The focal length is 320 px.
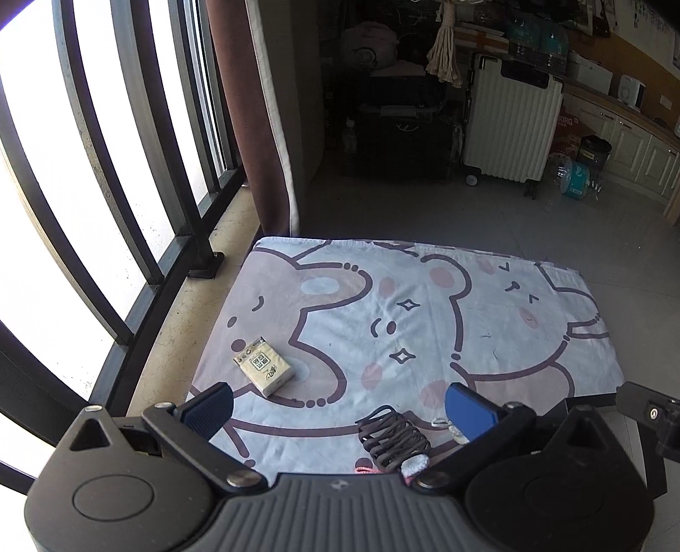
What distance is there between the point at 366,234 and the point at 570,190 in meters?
1.032

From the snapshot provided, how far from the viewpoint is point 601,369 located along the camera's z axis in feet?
1.335

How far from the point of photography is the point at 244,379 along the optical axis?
0.433 m

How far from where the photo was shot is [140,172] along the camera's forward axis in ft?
1.547

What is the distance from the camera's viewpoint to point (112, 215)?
39.7cm

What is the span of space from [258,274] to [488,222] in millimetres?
802

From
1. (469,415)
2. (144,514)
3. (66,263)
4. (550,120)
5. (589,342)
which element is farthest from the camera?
(550,120)

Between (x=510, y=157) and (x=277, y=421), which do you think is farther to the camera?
(x=510, y=157)

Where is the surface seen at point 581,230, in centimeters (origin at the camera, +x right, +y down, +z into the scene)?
(96.2, -21.5, 101.4)

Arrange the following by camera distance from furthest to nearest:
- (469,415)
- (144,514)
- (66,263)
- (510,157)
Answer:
(510,157)
(66,263)
(469,415)
(144,514)

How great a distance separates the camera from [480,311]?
19.90 inches

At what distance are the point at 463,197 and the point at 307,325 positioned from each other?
2.889ft

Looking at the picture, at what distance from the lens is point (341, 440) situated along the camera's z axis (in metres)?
0.362

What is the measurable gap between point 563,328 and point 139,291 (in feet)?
2.502

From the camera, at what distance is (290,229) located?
662mm

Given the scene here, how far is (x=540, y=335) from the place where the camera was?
0.466 m

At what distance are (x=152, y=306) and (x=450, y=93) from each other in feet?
4.996

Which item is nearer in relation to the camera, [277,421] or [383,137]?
[277,421]

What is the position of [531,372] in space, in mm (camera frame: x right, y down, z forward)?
(297, 141, 417)

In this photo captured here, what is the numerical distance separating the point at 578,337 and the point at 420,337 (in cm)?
31.2

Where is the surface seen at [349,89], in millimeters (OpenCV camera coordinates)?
(35, -753, 1129)

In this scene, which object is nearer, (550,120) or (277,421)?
(277,421)

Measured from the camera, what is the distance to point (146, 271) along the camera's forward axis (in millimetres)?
482
